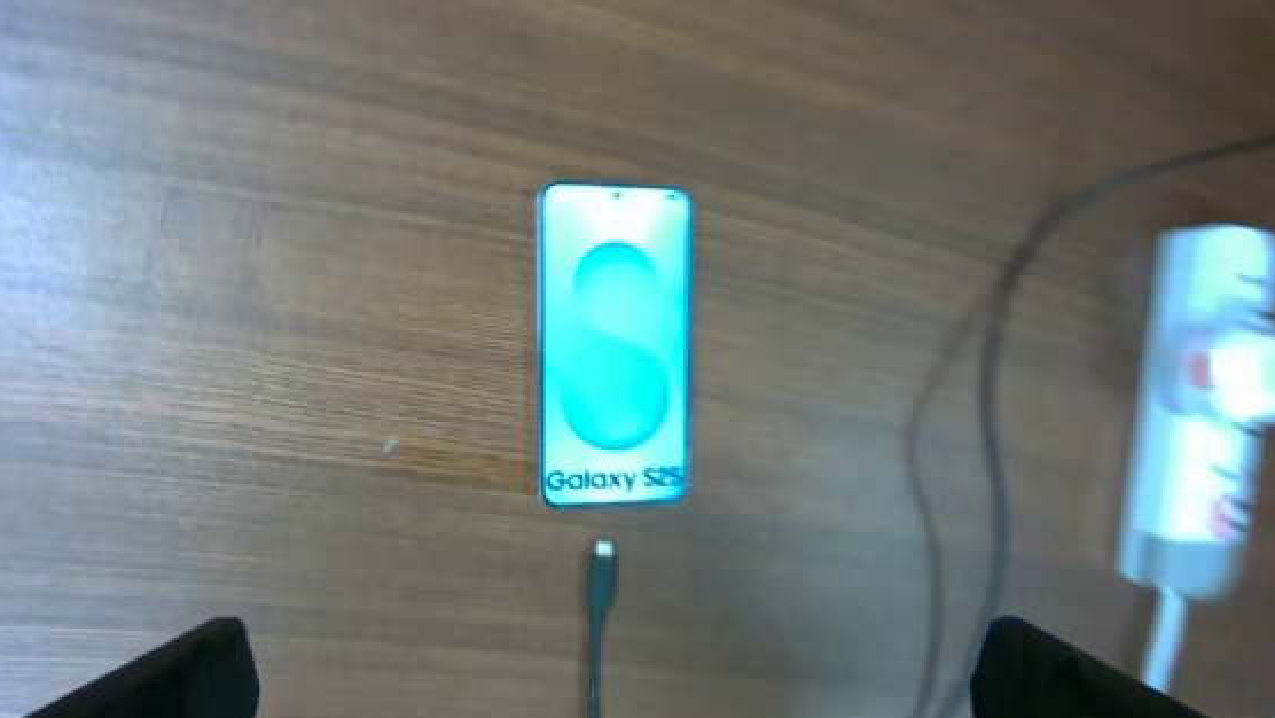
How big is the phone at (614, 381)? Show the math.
Real span ≈ 14.5 cm
Endpoints: (614, 184), (614, 503)
Span in the image = 503 - 184 = 319 px
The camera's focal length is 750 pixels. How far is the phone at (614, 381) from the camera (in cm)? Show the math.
Depth = focal length × real span / span in the image = 750 × 14.5 / 319 = 34.1 cm
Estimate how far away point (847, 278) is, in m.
0.373
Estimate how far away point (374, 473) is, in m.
0.325
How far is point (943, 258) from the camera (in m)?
0.386
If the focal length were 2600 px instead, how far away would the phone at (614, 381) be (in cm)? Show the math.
Depth = focal length × real span / span in the image = 2600 × 14.5 / 319 = 118.2 cm
